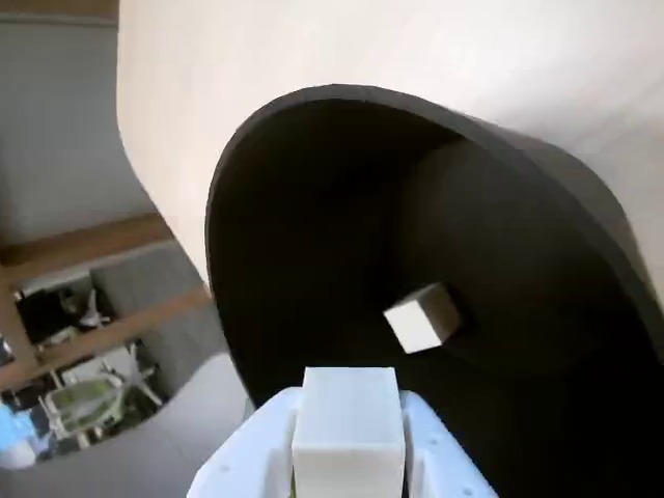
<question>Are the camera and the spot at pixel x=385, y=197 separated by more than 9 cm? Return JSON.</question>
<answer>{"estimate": true}</answer>
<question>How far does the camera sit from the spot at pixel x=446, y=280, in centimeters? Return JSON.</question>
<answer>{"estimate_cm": 18.1}</answer>
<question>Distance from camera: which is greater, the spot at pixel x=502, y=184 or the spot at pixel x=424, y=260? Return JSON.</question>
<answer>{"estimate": "spot at pixel x=424, y=260"}</answer>
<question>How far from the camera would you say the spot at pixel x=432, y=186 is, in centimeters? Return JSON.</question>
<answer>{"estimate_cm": 17.2}</answer>
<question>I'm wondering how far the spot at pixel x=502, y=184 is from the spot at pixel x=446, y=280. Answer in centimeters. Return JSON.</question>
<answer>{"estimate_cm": 5.2}</answer>
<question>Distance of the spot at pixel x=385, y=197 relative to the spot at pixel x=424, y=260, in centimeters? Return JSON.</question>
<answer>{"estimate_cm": 3.9}</answer>
